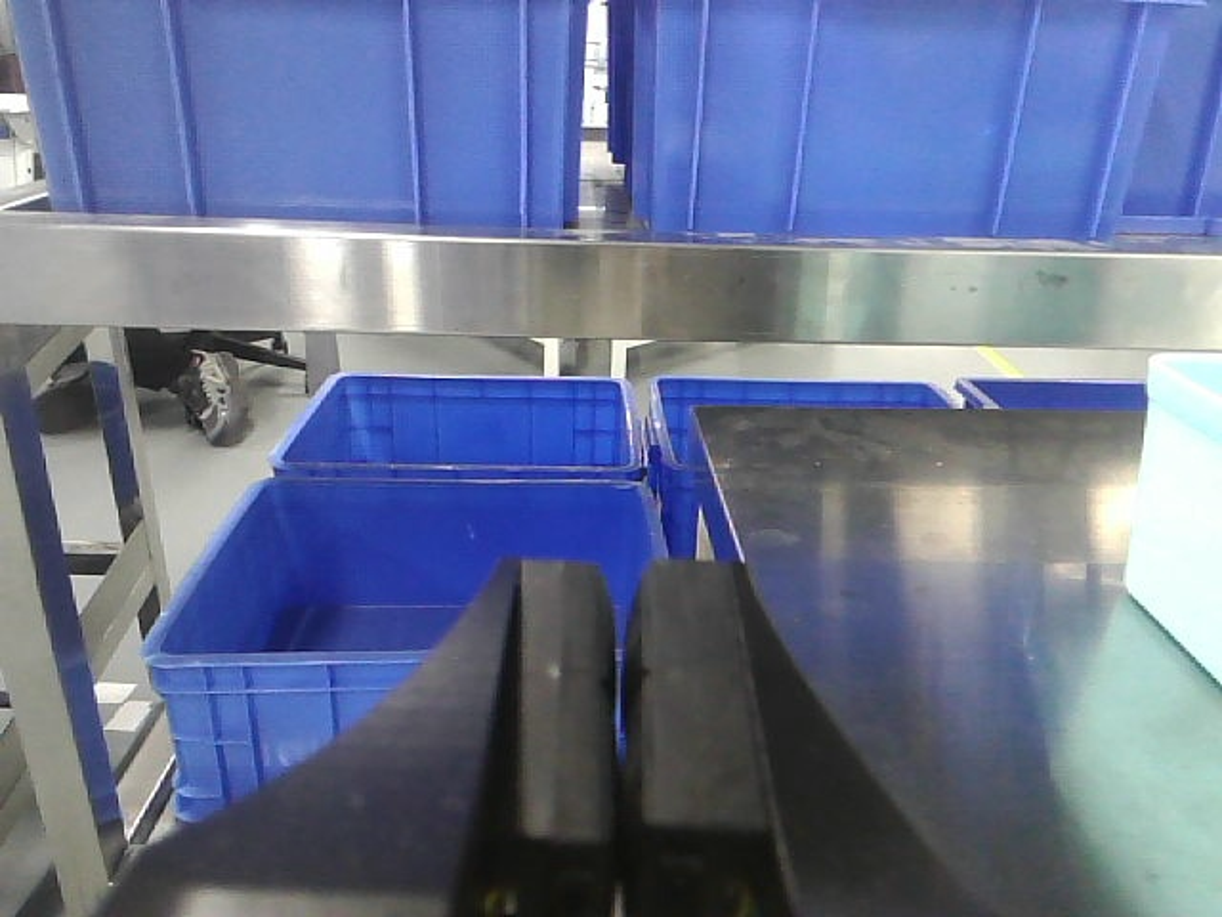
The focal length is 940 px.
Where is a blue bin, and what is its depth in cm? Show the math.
Location: (485, 428)
Edges: (295, 425), (640, 430)
Apparent size = sqrt((640 - 295)^2 + (430 - 425)^2) = 345 px
Physical size ≈ 45.7 cm
Distance from the camera = focal length * physical size / apparent size = 940 * 45.7 / 345 = 124.5 cm
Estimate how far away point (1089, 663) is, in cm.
35.6
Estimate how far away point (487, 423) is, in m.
1.357
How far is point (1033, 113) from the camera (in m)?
0.593
